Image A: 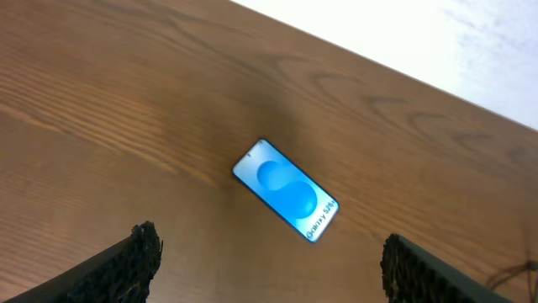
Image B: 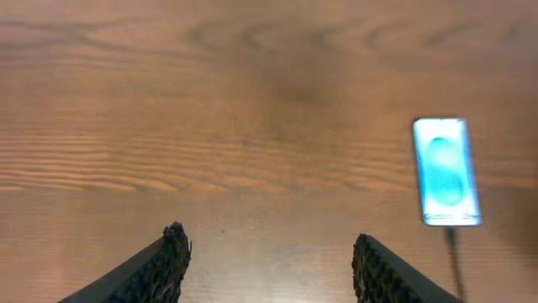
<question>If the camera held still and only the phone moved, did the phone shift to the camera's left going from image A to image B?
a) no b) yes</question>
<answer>a</answer>
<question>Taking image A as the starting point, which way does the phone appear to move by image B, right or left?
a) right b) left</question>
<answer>a</answer>
